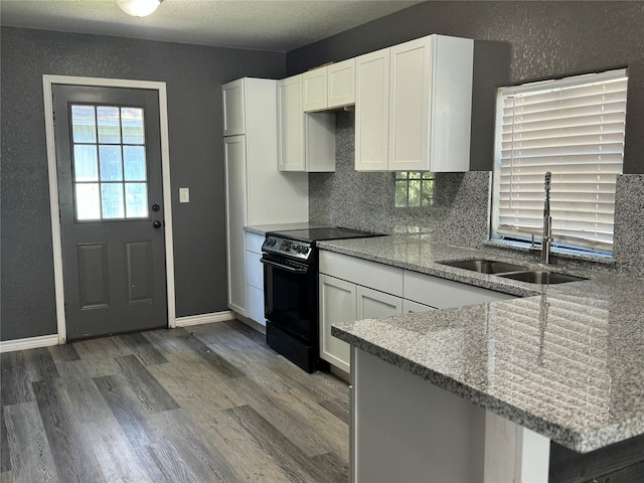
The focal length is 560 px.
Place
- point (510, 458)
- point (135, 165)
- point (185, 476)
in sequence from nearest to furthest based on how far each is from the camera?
1. point (510, 458)
2. point (185, 476)
3. point (135, 165)

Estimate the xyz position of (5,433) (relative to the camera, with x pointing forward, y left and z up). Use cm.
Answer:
(293, 166, -101)

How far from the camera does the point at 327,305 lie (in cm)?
366

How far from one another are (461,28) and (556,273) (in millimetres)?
1574

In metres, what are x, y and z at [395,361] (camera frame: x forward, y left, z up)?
(1.35, -0.18, -0.29)

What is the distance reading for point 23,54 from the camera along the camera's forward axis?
4.15 meters

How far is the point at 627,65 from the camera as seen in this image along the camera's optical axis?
2.44m

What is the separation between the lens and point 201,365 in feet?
12.9

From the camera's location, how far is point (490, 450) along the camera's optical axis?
1145mm

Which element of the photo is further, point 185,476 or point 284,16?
point 284,16

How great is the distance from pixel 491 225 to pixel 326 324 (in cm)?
124

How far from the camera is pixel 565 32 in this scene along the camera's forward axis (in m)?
2.71

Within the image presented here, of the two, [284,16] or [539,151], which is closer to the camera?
[539,151]

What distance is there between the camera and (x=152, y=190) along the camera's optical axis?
185 inches

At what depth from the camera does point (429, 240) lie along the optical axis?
3.64m

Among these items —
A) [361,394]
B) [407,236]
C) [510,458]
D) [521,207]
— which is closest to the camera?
[510,458]

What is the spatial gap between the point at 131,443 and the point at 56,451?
0.35 metres

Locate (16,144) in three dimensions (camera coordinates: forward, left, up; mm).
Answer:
(4176, 2281, 725)

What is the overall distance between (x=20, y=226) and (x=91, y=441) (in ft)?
6.93

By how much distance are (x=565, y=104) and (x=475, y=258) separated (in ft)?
2.95

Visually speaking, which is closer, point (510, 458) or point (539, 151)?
point (510, 458)

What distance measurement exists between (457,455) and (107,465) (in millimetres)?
1975

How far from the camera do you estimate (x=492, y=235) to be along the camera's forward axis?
3.20m
